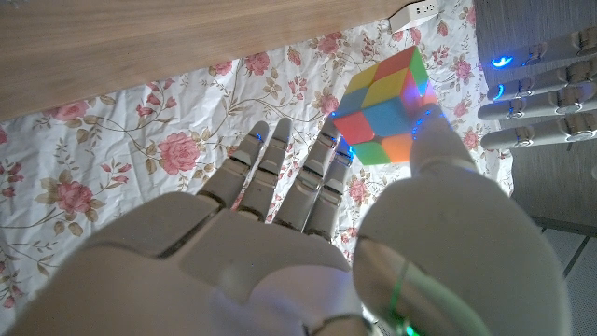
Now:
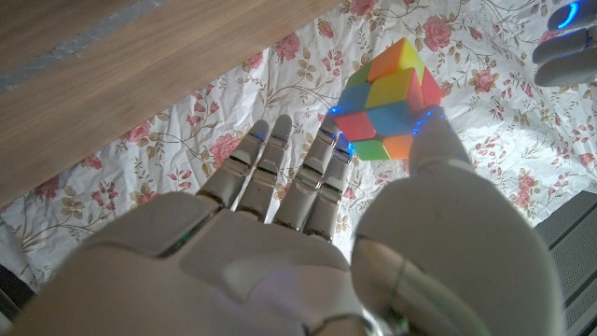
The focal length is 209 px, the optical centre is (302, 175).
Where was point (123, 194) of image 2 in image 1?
[31, 179]
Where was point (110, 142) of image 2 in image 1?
[27, 114]
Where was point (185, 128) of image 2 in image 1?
[132, 117]
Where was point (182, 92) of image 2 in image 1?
[136, 80]
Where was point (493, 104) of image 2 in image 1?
hidden
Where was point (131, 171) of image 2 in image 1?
[50, 153]
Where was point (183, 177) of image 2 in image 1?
[119, 170]
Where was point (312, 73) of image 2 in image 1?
[278, 92]
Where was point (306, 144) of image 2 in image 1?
hidden
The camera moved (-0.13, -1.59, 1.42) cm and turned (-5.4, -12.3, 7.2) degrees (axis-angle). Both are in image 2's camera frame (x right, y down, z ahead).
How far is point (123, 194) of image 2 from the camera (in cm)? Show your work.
Match in image 1: (31, 179)
Lens distortion: small
Corrected for the turn = (31, 179) rotated by (5.4, 12.3, -7.2) degrees = (128, 185)
Parallax in y = 185 − 194 = -9 px, too small to triangulate
Depth by eye ≈ 45.4 cm
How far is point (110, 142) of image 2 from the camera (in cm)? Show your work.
Match in image 1: (27, 114)
Lens distortion: small
Corrected for the turn = (27, 114) rotated by (5.4, 12.3, -7.2) degrees = (115, 134)
Parallax in y = 134 − 142 = -8 px, too small to triangulate
Depth by eye ≈ 42.4 cm
